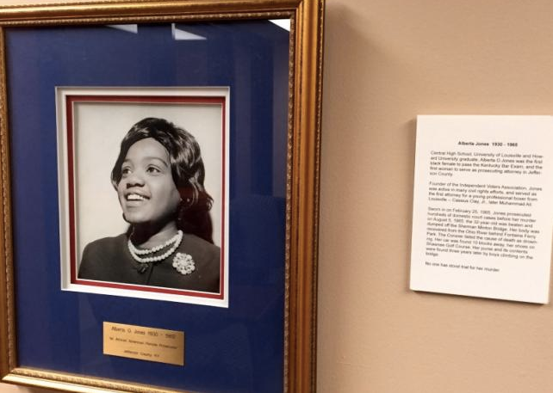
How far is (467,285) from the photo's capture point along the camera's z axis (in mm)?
458

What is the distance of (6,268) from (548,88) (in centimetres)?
55

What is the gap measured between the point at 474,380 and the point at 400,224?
156 millimetres

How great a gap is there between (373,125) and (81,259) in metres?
0.33

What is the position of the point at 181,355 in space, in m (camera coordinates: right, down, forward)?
(-0.09, 0.16, 0.52)

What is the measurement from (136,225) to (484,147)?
1.10 ft

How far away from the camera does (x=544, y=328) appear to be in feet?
1.47

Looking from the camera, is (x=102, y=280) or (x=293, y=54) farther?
(x=102, y=280)

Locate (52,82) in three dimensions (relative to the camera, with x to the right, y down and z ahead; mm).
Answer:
(-226, -115, 521)

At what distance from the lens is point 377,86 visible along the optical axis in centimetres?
46

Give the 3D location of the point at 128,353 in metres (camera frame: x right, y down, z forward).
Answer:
(-0.15, 0.16, 0.53)

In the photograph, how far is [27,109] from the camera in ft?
1.74

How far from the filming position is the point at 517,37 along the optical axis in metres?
0.43

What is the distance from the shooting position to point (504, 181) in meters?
0.44

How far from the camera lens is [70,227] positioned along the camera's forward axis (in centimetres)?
54

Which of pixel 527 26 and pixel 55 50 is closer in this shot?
pixel 527 26

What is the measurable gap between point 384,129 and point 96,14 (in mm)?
293

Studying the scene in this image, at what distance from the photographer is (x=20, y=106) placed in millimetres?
533

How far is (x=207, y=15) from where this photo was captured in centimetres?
46

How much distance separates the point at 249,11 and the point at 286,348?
31 centimetres
